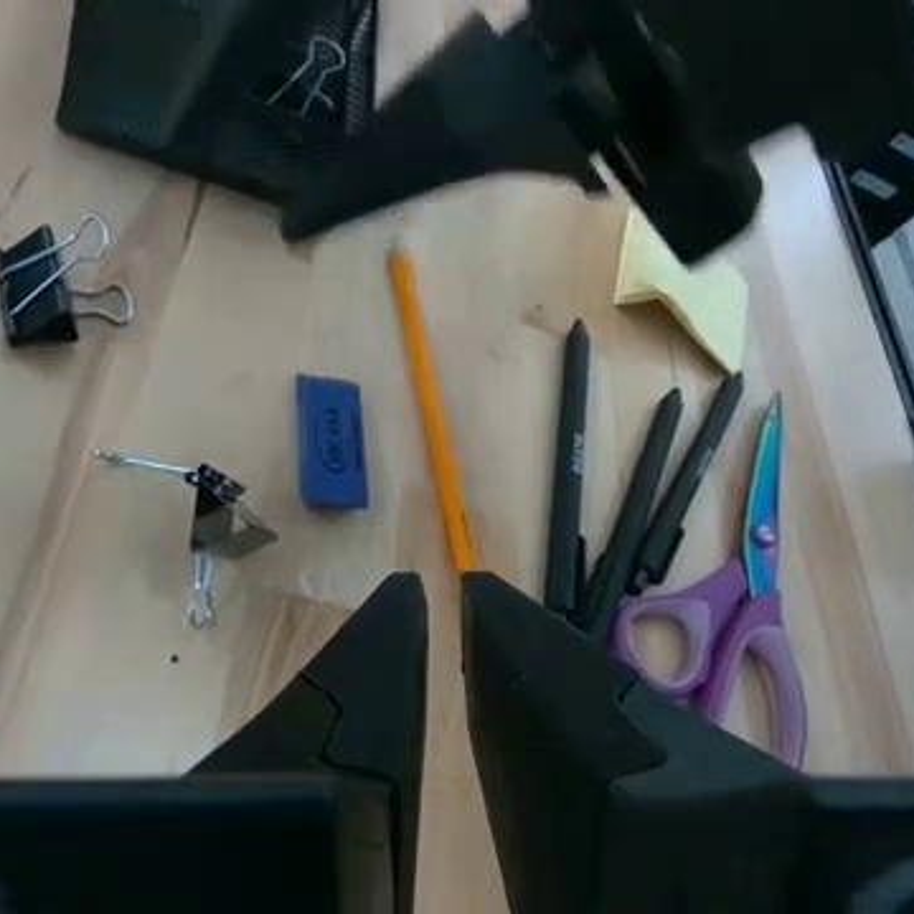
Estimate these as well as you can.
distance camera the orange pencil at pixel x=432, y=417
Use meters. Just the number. 0.286
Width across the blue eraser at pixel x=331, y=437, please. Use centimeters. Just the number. 2.2
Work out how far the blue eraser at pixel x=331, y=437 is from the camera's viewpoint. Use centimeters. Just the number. 26.0
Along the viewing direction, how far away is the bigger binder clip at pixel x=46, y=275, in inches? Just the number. 9.5
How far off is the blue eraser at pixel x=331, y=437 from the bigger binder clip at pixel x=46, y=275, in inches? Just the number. 3.8
